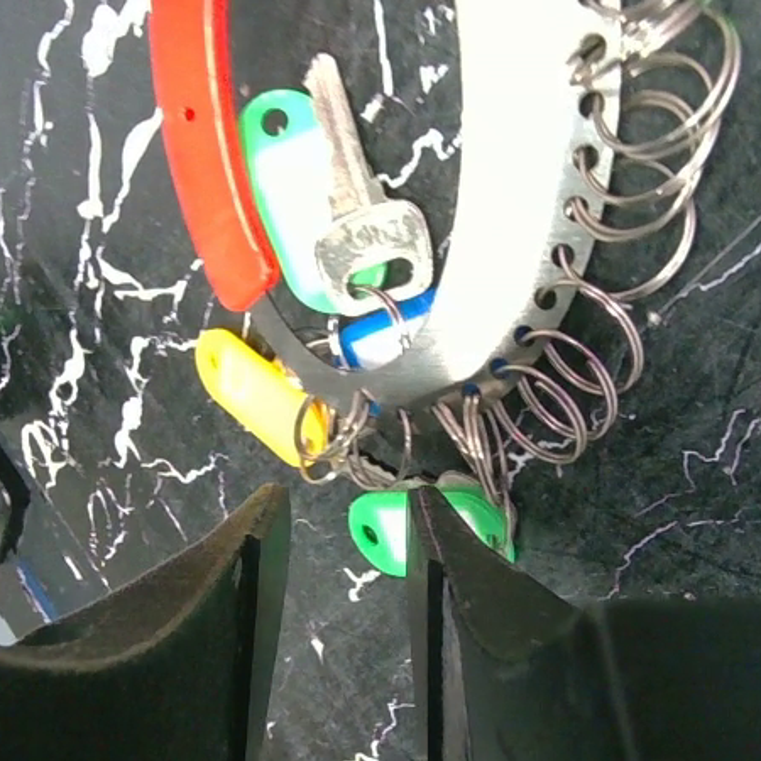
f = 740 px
From the camera's view, is it untrue that the yellow key at (247, 388) is not to the left of the green key at (377, 511)?
yes
Does nudging the green key at (377, 511) on its left side, as the camera sees it, move it closer or farther, relative to the yellow key at (247, 388)?
farther
